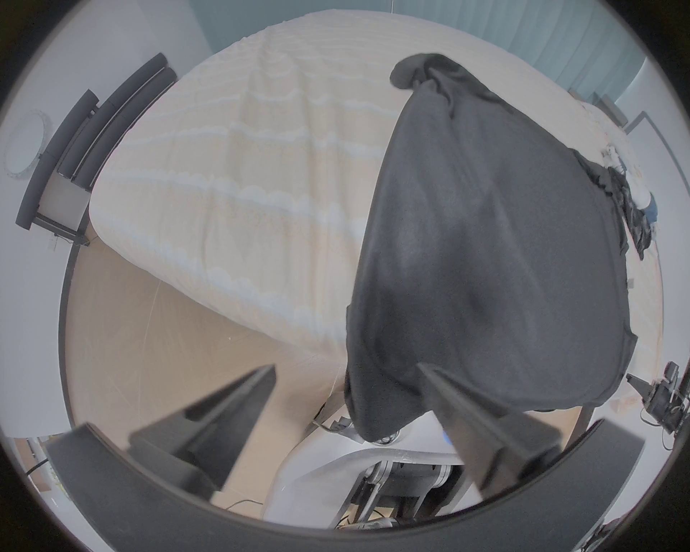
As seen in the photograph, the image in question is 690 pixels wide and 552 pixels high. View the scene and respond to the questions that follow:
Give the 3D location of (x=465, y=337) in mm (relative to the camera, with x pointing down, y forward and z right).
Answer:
(47, 121, 91)

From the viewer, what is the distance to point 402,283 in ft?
0.420

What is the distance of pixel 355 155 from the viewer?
14.7 centimetres

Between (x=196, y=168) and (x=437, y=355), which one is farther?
(x=196, y=168)

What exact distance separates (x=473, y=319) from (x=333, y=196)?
14.4 centimetres

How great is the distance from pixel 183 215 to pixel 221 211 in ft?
0.161

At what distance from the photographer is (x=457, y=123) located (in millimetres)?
153

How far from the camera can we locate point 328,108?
0.159 meters

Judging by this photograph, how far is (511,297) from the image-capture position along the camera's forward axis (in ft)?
0.391

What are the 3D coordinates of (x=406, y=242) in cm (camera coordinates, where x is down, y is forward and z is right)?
(-2.4, 13.0, 4.5)

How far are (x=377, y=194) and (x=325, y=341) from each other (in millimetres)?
118

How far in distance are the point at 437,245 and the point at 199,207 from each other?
0.210 m

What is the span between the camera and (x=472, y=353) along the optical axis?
0.389ft

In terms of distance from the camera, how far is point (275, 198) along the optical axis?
0.465ft

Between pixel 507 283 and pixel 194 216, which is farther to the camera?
pixel 194 216

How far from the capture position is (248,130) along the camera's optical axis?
15.7cm

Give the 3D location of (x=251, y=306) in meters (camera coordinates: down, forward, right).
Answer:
(0.024, 0.135, -0.072)

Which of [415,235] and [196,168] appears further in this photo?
[196,168]

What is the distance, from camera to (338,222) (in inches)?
5.40

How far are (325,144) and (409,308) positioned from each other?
15.9cm

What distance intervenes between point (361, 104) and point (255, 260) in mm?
199
